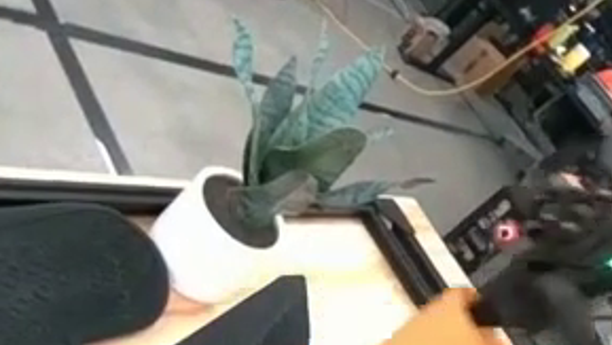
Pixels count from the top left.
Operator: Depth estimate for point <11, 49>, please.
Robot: The depth is 203.6 cm.
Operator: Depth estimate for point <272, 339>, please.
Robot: The depth is 8.4 cm.
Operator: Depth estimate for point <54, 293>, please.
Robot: The depth is 50.1 cm.
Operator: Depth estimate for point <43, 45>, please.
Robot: The depth is 214.5 cm.
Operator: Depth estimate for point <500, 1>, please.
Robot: The depth is 442.9 cm.
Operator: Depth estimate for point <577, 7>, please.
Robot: The depth is 414.5 cm.
